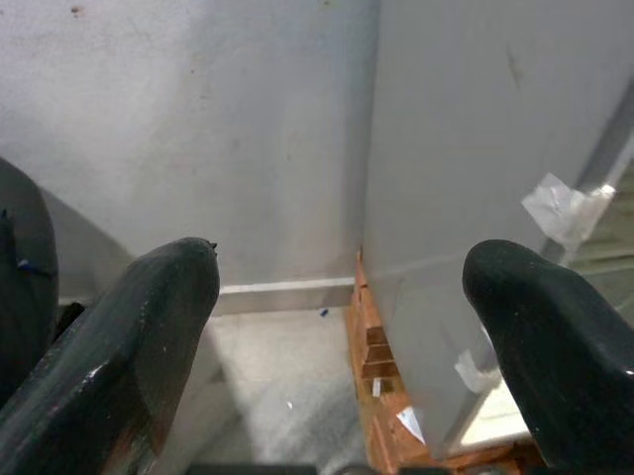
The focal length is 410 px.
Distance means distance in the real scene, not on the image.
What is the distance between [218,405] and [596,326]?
867 millimetres

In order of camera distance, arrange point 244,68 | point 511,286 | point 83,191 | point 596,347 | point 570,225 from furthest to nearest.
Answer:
point 83,191
point 244,68
point 570,225
point 511,286
point 596,347

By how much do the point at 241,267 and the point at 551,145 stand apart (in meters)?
0.718

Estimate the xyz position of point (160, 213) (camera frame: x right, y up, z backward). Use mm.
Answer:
(-299, 44, -762)

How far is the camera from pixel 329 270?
912mm

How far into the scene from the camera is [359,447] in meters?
0.767

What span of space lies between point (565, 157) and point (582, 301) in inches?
8.01

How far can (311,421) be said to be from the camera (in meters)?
0.802

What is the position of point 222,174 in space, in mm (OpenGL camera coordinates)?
(-173, 111, -722)

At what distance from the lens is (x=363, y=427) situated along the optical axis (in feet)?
2.595

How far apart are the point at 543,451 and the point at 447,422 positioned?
17.84 inches

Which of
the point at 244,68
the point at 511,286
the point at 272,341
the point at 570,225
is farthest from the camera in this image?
the point at 272,341

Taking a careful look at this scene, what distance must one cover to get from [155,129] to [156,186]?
0.372ft

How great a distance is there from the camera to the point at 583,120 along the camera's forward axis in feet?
0.719

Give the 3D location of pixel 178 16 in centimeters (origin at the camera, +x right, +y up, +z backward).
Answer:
(-19.3, 30.4, -55.2)

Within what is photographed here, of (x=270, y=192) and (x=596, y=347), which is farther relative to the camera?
(x=270, y=192)

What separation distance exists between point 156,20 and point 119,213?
1.173 feet

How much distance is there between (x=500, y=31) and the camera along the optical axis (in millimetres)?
282

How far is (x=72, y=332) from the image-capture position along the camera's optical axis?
6.1 centimetres

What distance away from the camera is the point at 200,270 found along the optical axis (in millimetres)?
89

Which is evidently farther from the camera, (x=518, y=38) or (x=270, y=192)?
(x=270, y=192)

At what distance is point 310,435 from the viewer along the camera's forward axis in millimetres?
783

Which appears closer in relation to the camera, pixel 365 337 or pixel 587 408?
pixel 587 408
